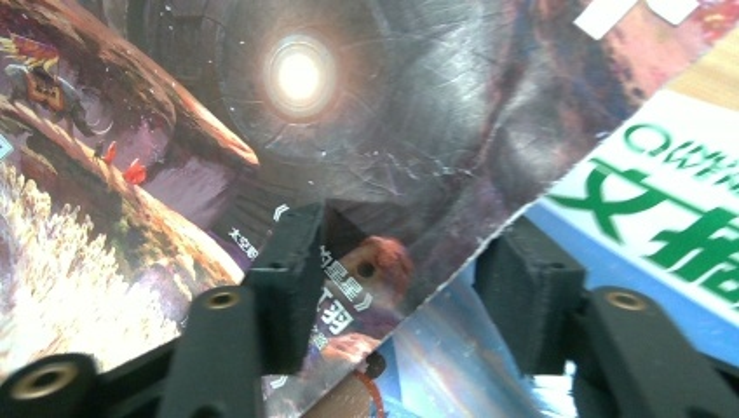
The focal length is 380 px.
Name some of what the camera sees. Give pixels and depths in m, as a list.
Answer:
- cover [297, 131]: 0.099 m
- magazine [670, 201]: 0.119 m

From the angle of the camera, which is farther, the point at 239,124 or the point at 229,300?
the point at 239,124

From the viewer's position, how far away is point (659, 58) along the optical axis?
0.220 feet

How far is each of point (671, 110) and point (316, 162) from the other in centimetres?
13.2

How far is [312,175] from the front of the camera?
3.85 inches

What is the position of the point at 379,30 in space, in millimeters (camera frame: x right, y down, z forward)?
(2, -42, 89)

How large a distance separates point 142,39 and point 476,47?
0.313ft

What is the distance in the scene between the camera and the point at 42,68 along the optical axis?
0.410ft

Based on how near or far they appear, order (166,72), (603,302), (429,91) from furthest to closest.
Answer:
(166,72)
(429,91)
(603,302)

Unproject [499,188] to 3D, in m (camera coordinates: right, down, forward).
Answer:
(0.028, -0.004, 0.080)

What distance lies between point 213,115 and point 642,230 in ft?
0.44

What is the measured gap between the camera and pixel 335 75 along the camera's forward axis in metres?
0.10

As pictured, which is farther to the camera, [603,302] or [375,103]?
[375,103]

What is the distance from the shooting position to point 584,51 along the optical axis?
2.81 inches

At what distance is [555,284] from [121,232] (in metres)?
0.12

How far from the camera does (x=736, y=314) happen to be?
99 millimetres

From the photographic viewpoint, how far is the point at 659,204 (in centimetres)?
11.9

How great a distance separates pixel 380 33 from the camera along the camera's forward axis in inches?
3.49
